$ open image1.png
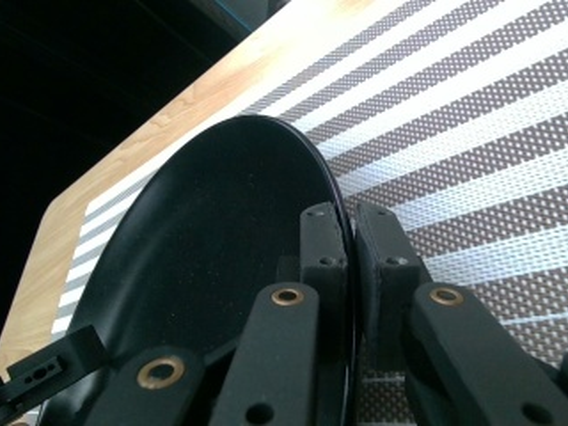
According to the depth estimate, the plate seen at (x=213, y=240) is 8 inches from the camera.
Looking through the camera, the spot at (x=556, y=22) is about 5 inches away.
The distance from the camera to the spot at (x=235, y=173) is 8 inches.
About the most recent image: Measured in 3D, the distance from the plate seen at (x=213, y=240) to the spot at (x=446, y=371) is 6 inches.
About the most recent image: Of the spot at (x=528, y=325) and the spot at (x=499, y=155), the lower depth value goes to the spot at (x=528, y=325).
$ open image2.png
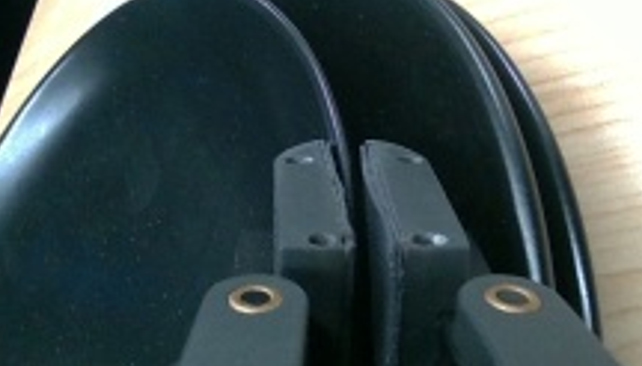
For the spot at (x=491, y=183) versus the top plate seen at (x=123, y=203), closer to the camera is the spot at (x=491, y=183).
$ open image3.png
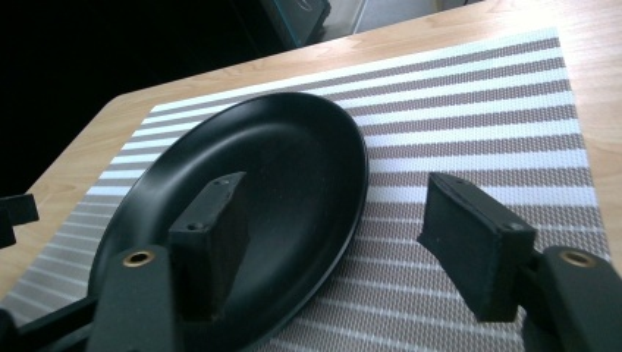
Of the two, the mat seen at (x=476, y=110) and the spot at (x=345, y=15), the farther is the spot at (x=345, y=15).
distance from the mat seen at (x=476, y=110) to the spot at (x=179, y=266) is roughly 8 inches
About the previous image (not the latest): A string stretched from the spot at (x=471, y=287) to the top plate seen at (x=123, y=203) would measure 6 inches.
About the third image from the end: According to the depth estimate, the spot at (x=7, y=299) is 43 inches from the camera.
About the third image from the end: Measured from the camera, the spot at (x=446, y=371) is 2 inches away.
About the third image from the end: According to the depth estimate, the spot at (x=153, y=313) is 9 inches from the camera.
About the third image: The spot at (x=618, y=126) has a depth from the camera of 6 inches.
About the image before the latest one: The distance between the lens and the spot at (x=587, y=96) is 5 inches.
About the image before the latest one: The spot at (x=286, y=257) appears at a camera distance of 3 inches.
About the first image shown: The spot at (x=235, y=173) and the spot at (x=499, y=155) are 5 inches apart.
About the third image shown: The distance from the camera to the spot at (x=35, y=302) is 11 inches.
